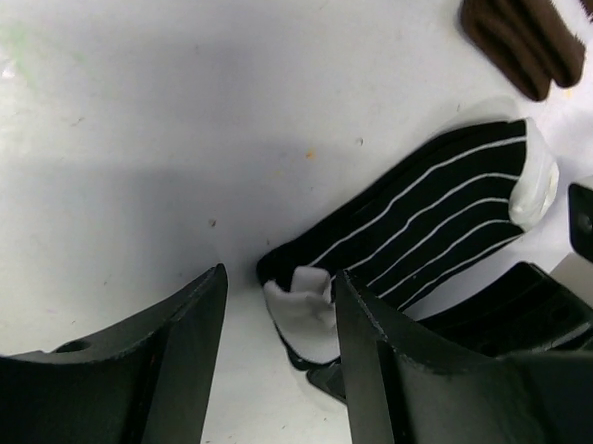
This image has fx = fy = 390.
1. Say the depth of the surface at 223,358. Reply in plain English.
From where the picture was taken, the surface at 223,358 is about 0.171m away.
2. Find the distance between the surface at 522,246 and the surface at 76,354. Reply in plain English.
The distance from the surface at 522,246 to the surface at 76,354 is 0.246m.
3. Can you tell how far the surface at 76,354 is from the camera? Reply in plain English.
The distance between the lens and the surface at 76,354 is 0.067m.
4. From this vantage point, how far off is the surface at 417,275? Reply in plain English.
In camera coordinates, the surface at 417,275 has a depth of 0.190m.
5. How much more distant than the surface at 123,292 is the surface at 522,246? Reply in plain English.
The additional distance from the camera to the surface at 522,246, beyond the surface at 123,292, is 0.103m.
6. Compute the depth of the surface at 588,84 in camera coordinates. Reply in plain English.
The surface at 588,84 sits 0.193m from the camera.
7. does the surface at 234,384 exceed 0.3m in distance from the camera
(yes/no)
no
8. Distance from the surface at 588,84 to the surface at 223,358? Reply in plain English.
The distance of the surface at 223,358 from the surface at 588,84 is about 0.219m.
